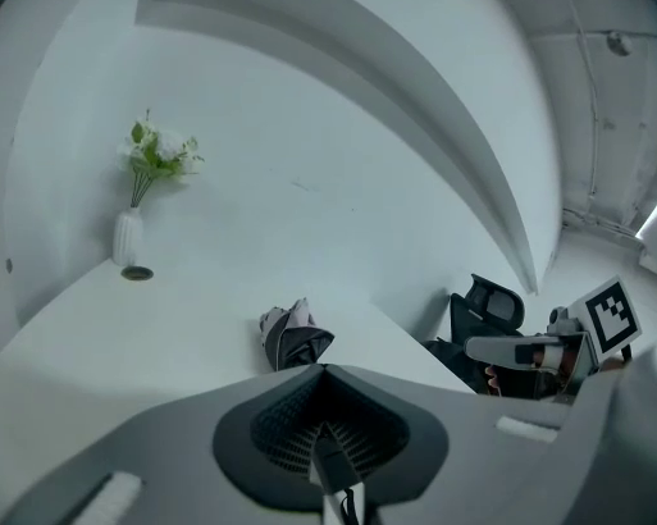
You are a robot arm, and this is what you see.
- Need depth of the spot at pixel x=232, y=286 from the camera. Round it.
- 17 inches
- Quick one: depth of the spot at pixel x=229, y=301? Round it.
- 14 inches
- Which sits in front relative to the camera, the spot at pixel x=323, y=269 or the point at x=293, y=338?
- the point at x=293, y=338
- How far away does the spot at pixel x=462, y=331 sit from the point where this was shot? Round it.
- 34 inches
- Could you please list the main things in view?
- Flower vase, white table, crumpled fabric item, black chair, grippers, square black-and-white marker
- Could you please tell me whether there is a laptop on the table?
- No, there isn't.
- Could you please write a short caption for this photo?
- Wrist-camera view of a white table by a wall
